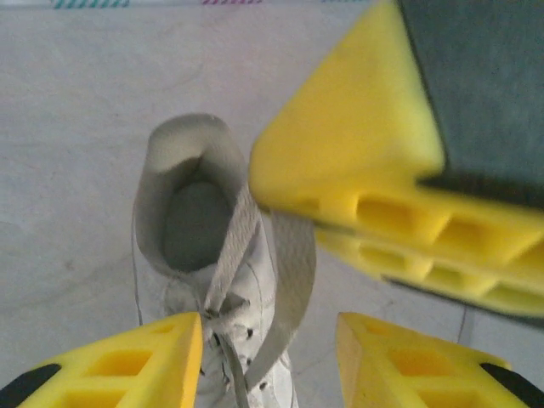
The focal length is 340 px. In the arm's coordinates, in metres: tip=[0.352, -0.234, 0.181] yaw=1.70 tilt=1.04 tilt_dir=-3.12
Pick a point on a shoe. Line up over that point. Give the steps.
Shoe: at (201, 254)
Going straight down, the gripper lands at: (269, 331)
Gap right in the picture ≈ -0.026 m
Gap up in the picture ≈ 0.077 m
Picture right, in the arm's axes = (cos(yaw), sin(yaw)) = (cos(1.70), sin(1.70)) = (-0.129, 0.992)
Picture up, in the arm's axes = (-sin(yaw), cos(yaw)) = (-0.992, -0.129)
Move = gap right * picture right + gap up * picture up = -0.026 * (-0.129, 0.992) + 0.077 * (-0.992, -0.129) = (-0.073, -0.036) m
Target = tip + move = (0.352, -0.234) + (-0.073, -0.036) = (0.279, -0.270) m
Distance to move = sqrt((-0.073)^2 + (-0.036)^2) = 0.081 m
Already lined up (within 0.02 m)? 0.081 >= 0.02, so no
